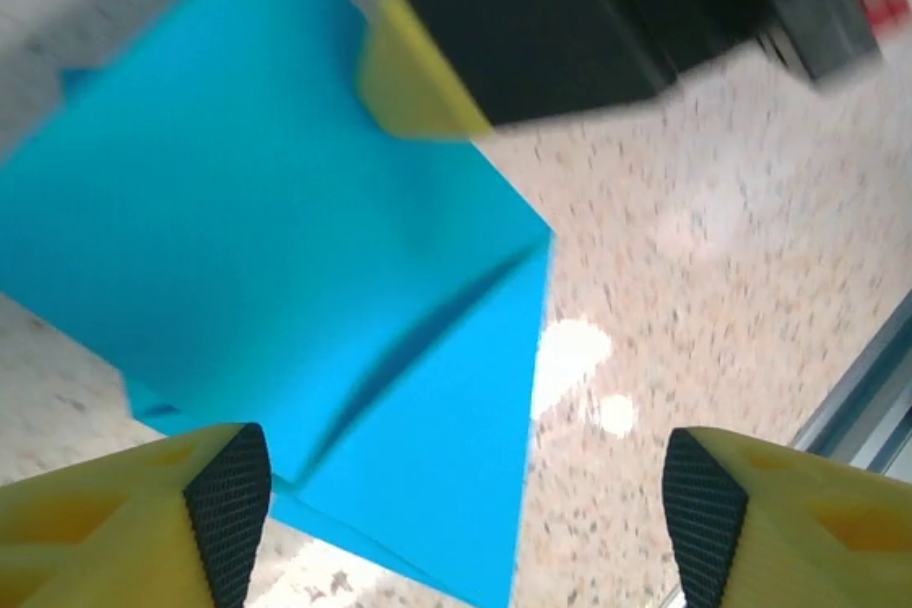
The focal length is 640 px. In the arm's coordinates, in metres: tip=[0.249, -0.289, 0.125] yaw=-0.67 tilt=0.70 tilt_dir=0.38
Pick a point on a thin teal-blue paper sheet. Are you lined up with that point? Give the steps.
Thin teal-blue paper sheet: at (296, 270)
Going straight down, the gripper lands at: (353, 392)
Gap right in the picture ≈ -0.016 m
Gap up in the picture ≈ 0.030 m
Picture right, in the arm's axes = (cos(yaw), sin(yaw)) = (cos(-0.67), sin(-0.67)) = (0.784, -0.621)
Picture up, in the arm's axes = (-sin(yaw), cos(yaw)) = (0.621, 0.784)
Move = gap right · picture right + gap up · picture up = -0.016 · (0.784, -0.621) + 0.030 · (0.621, 0.784) = (0.006, 0.033) m
New position = tip + move = (0.249, -0.289) + (0.006, 0.033) = (0.255, -0.256) m
Distance to move = √(0.006² + 0.033²) = 0.034 m
Lined up (within 0.02 m)? 0.034 ≥ 0.02, so no
